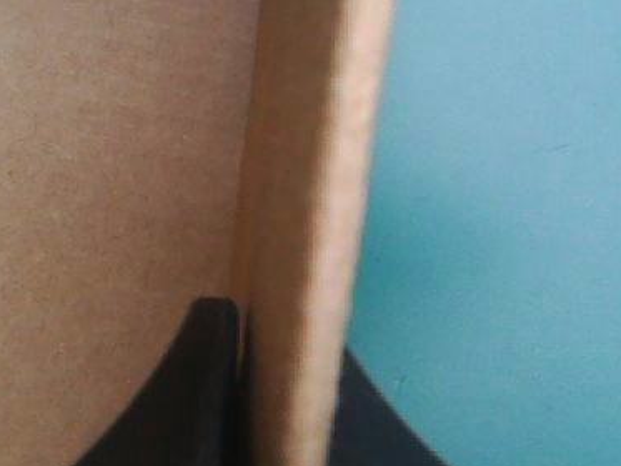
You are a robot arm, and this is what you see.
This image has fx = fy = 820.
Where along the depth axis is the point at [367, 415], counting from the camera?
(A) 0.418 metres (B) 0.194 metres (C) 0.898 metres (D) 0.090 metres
D
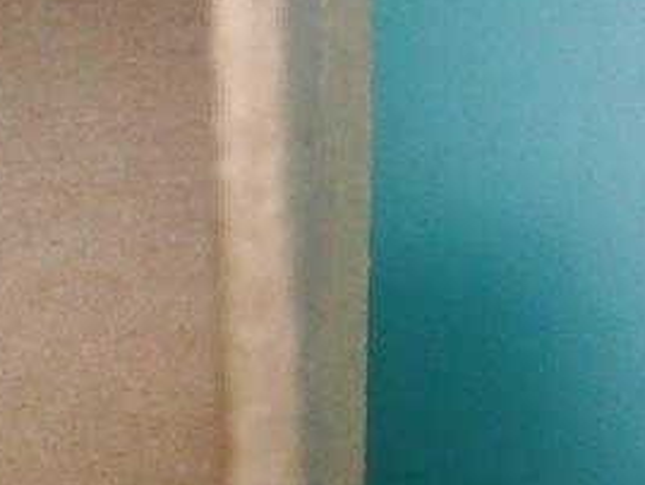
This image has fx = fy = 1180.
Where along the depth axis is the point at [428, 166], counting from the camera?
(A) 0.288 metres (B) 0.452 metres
A
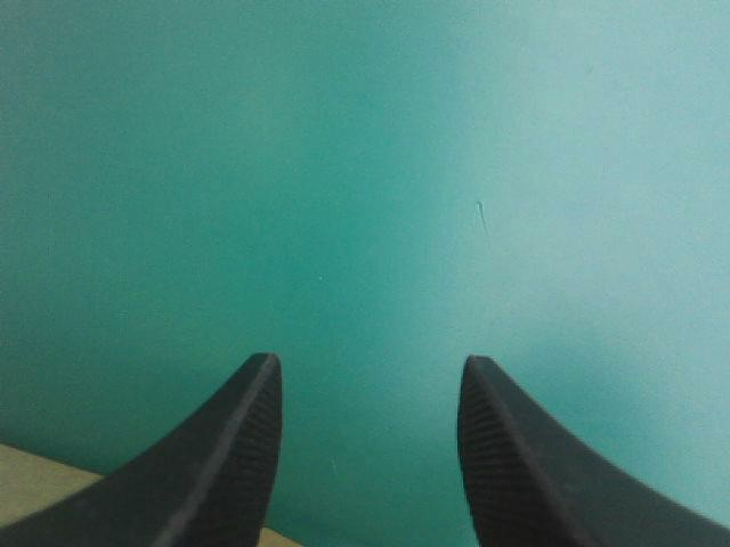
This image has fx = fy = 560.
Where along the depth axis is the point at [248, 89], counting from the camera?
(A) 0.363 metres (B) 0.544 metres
A
